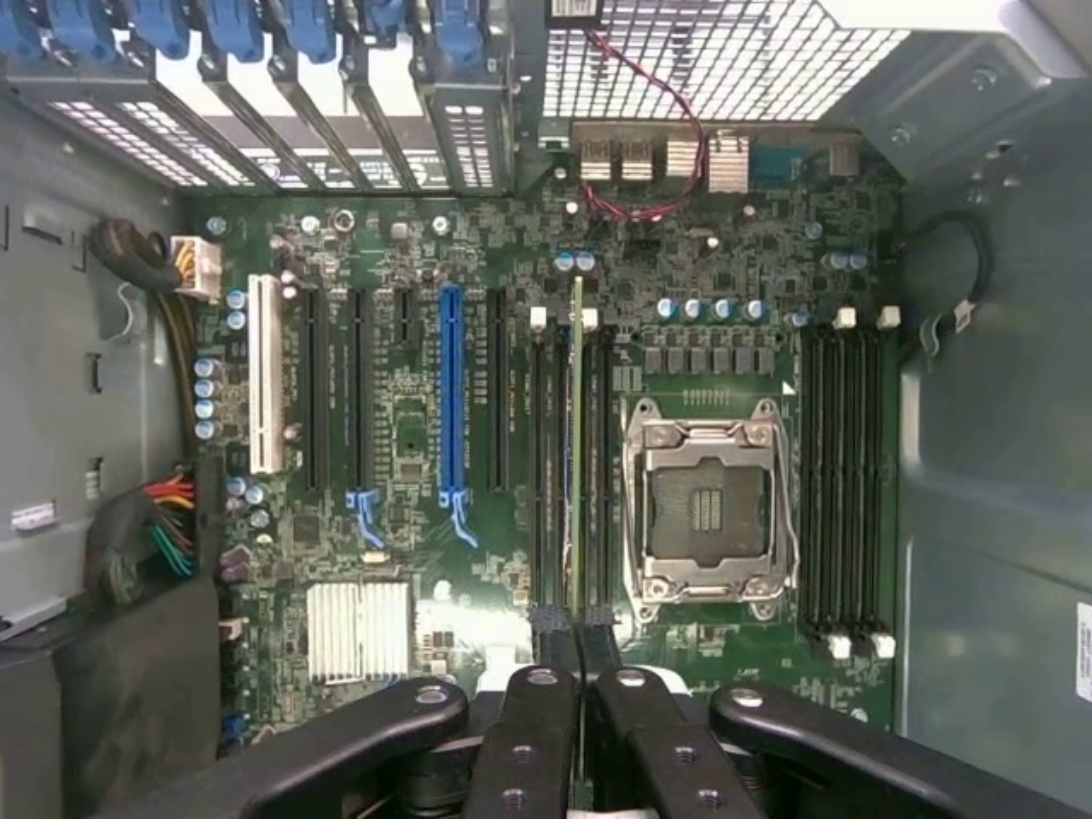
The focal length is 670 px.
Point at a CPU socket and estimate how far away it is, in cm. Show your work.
Location: (707, 482)
Opposite edges: (708, 421), (711, 601)
Size in the image = √((711 − 708)² + (601 − 421)²) = 180 px
True size ≈ 8.3 cm
Depth = focal length × true size ÷ size in the image = 670 × 8.3 ÷ 180 = 30.9 cm
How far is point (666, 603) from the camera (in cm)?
31.0
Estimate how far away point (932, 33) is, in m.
0.176
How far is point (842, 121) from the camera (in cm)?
26.9
